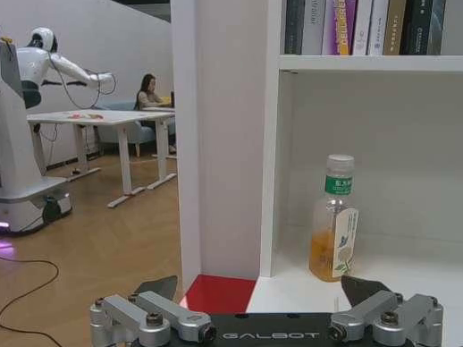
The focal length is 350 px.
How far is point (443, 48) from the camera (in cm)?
62.5
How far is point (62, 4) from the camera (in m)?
4.084
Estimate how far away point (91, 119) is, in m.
3.101
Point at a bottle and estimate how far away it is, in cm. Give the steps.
Location: (334, 225)
Endpoints: (328, 281), (342, 155)
Size in the image = sqrt((342 - 328)^2 + (281 - 155)^2) = 127 px
Real size ≈ 20.4 cm
Distance = focal length * real size / size in the image = 350 * 20.4 / 127 = 56.2 cm
